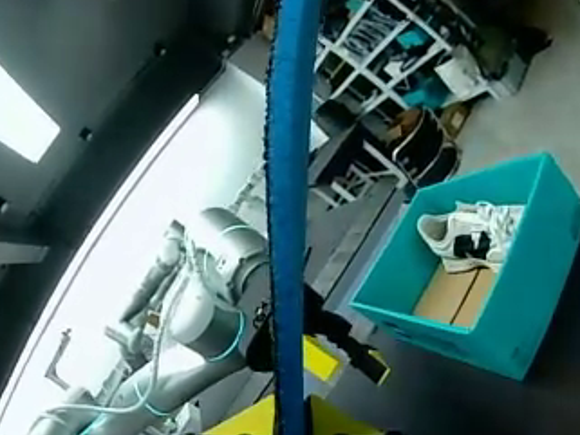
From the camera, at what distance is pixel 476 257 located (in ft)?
2.048

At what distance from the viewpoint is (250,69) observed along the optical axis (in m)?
4.995

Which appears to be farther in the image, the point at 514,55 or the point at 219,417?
the point at 514,55

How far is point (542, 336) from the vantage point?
1.390 feet

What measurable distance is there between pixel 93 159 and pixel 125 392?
464.0 centimetres

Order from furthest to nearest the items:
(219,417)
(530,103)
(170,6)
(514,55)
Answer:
(170,6) → (514,55) → (530,103) → (219,417)

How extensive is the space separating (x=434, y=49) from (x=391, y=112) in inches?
61.82

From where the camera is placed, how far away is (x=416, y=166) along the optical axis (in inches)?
62.15

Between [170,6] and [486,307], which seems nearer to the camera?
[486,307]

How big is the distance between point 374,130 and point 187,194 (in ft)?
8.279

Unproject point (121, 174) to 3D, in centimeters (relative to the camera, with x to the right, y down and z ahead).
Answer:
(-216.9, -60.0, 457.1)

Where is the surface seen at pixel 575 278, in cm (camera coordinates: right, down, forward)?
(41.6, 7.8, 43.4)

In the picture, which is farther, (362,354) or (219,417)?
(219,417)

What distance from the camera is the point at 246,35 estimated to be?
5.024 metres

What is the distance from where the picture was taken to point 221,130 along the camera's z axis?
191.56 inches

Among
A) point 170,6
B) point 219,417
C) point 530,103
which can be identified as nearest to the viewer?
point 219,417

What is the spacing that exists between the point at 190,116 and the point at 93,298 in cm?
269.7

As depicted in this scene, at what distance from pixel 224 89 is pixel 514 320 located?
507.1 centimetres

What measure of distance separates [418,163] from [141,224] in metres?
3.849

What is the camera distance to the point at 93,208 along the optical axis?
445.9 cm

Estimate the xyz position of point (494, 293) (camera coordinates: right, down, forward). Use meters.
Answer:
(0.244, 0.086, 0.401)

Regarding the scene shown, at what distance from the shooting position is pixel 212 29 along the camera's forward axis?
4.916 m

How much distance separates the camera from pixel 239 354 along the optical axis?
0.569 m
